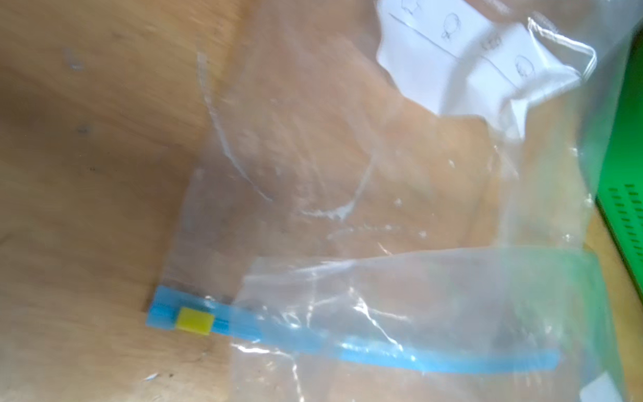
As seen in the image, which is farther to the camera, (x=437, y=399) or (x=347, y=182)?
(x=437, y=399)

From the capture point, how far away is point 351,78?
18.5 cm

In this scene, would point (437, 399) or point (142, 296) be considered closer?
point (142, 296)

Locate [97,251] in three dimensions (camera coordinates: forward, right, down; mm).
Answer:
(128, -85, 18)

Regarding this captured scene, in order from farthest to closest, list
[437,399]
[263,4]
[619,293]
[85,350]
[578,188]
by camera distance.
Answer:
1. [619,293]
2. [578,188]
3. [437,399]
4. [263,4]
5. [85,350]

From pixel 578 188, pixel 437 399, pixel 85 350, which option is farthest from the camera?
pixel 578 188

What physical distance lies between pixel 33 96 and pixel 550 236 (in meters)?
0.309

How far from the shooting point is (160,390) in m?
0.134

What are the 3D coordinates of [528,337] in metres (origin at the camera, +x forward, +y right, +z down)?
(0.246, 0.147, 0.092)

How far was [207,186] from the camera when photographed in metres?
0.149

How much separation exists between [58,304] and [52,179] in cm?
4.2

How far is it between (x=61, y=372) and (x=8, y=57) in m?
0.105

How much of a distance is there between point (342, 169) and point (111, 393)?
13.6 cm

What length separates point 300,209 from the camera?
16.7 centimetres

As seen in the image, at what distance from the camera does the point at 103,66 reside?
0.135 metres

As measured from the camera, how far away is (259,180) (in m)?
0.159

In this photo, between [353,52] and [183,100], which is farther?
[353,52]

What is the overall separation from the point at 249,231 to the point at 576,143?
0.857ft

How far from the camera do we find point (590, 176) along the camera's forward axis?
11.21 inches

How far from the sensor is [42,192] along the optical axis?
12.2 cm

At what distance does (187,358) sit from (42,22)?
0.128 metres

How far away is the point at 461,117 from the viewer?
0.723 ft

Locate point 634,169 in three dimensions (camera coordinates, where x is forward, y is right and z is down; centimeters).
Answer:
(26.4, 22.2, -1.9)
